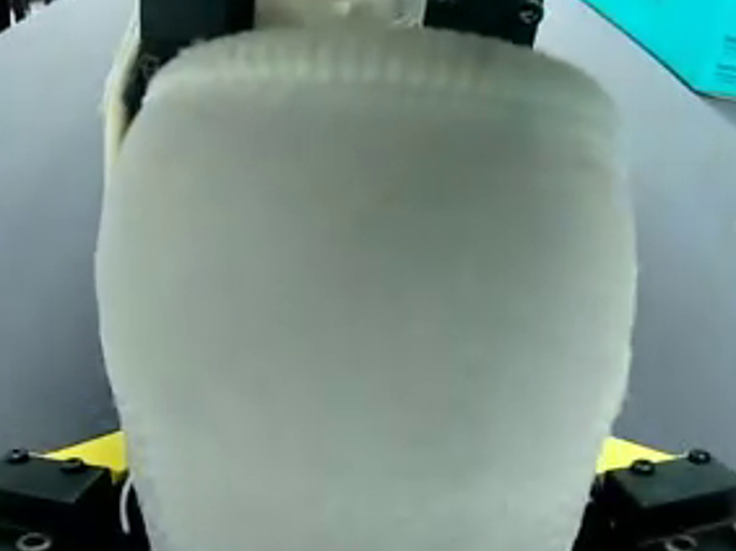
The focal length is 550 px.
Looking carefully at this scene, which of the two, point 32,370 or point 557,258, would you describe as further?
point 32,370

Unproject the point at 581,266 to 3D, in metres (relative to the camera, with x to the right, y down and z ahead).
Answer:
(0.023, -0.001, 0.056)

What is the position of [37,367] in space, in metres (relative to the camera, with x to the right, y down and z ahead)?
(-0.109, 0.033, 0.156)

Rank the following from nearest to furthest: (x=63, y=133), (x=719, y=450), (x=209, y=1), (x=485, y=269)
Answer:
(x=485, y=269), (x=209, y=1), (x=719, y=450), (x=63, y=133)

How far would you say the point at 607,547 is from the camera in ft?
0.25

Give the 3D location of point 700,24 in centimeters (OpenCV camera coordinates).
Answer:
(24.9, -17.9, 31.8)

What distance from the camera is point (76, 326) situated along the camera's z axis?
17.1cm

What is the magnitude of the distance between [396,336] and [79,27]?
55.9 cm

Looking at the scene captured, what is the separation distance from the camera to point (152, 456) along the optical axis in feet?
0.20

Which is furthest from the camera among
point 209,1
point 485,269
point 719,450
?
point 719,450

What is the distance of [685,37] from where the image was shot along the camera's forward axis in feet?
1.12

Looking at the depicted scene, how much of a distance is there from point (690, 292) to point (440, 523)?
17.5 cm

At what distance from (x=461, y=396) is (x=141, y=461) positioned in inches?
1.64

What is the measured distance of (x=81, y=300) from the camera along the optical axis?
0.18 m

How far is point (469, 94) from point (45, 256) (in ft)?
0.67

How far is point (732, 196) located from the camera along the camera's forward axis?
23.8cm

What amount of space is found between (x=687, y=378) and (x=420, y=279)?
0.15m

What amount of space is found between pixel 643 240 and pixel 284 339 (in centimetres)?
20.2

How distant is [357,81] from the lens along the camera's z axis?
0.05m

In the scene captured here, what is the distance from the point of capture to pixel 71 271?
19.1 centimetres

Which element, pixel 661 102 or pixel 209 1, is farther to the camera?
pixel 661 102

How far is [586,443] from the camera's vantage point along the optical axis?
0.06m

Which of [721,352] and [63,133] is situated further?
[63,133]
